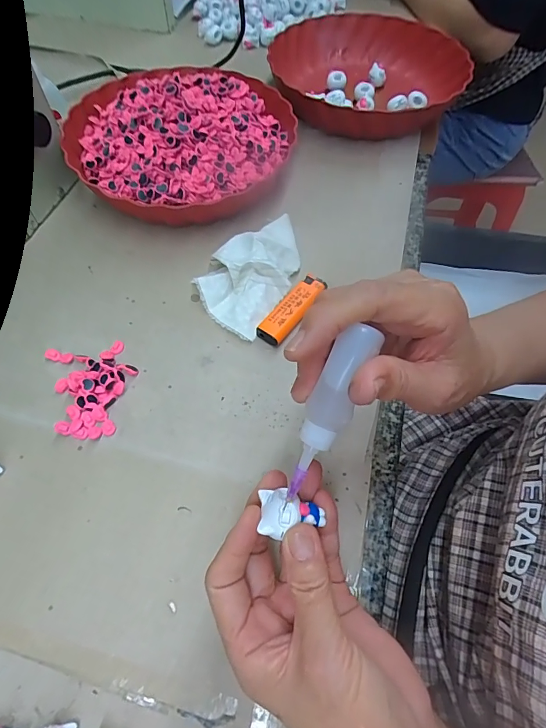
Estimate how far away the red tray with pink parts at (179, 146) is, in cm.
43.7
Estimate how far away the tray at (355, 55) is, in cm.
51.5
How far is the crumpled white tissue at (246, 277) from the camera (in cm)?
37.5
